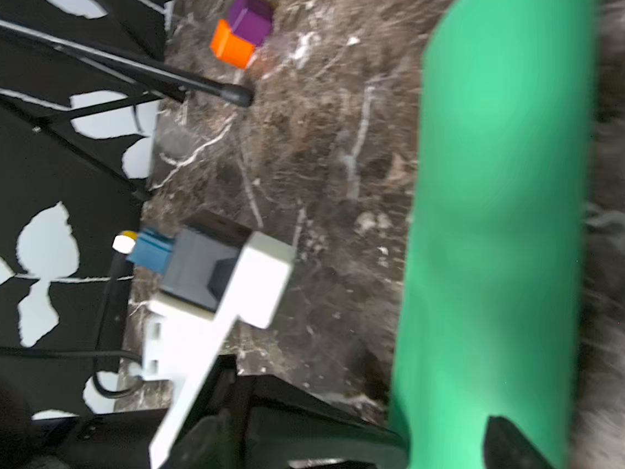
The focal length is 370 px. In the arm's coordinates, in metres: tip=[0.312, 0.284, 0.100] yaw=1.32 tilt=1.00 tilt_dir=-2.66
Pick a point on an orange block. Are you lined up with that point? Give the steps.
Orange block: at (231, 48)
Going straight down, the gripper lands at: (494, 386)
Error right in the image ≈ -0.229 m
Error up in the image ≈ 0.249 m
Image right, in the arm's axes = (cos(yaw), sin(yaw)) = (cos(1.32), sin(1.32)) = (0.248, 0.969)
Image up, in the arm's axes = (-sin(yaw), cos(yaw)) = (-0.969, 0.248)
Move = error right × image right + error up × image up = -0.229 × (0.248, 0.969) + 0.249 × (-0.969, 0.248) = (-0.298, -0.160) m
Target = tip + move = (0.312, 0.284) + (-0.298, -0.160) = (0.014, 0.124) m
Length of the move = √((-0.298)² + (-0.160)²) = 0.338 m
Lined up (within 0.02 m)? 0.338 ≥ 0.02, so no
